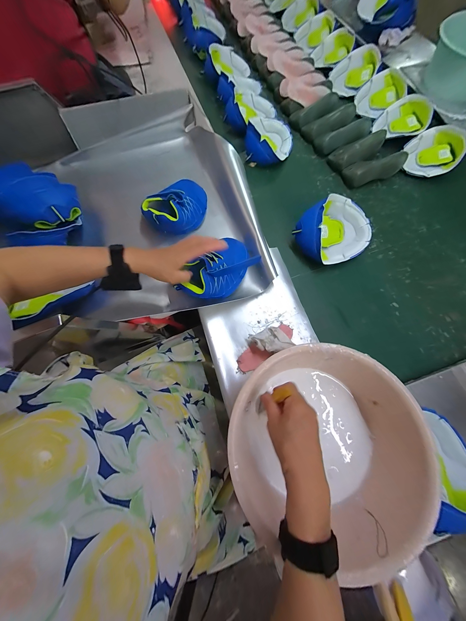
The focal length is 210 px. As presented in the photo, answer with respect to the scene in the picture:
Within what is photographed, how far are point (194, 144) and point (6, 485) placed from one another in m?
0.91

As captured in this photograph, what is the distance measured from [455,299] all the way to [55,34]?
1.26 meters

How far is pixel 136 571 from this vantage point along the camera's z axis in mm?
172

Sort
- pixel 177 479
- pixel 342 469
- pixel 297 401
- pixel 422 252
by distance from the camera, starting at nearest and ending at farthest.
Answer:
pixel 177 479
pixel 297 401
pixel 342 469
pixel 422 252

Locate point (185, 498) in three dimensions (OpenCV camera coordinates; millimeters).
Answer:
(-59, 231, 258)

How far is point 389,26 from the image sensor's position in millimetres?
902

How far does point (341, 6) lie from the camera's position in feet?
3.69

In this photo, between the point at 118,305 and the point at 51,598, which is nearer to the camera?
the point at 51,598

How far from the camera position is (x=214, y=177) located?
0.63 m

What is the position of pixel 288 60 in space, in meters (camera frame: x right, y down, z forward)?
(0.221, -1.004, 0.839)

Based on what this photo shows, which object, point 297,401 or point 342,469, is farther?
point 342,469

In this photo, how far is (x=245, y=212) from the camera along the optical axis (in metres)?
0.55

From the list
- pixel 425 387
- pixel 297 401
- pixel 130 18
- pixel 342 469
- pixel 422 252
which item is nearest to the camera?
pixel 297 401

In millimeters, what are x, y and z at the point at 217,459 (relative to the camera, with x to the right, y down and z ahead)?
(-33, 324, 456)

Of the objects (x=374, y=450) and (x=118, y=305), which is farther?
(x=118, y=305)

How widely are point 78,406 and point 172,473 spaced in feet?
0.47

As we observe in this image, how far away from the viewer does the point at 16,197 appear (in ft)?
1.63

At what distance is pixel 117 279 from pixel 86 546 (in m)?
0.35

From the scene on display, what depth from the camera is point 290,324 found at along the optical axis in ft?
1.68

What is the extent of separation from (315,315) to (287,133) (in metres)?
0.68

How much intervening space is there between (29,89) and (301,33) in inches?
45.82

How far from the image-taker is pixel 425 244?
0.61m

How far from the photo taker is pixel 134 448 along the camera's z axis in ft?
0.77
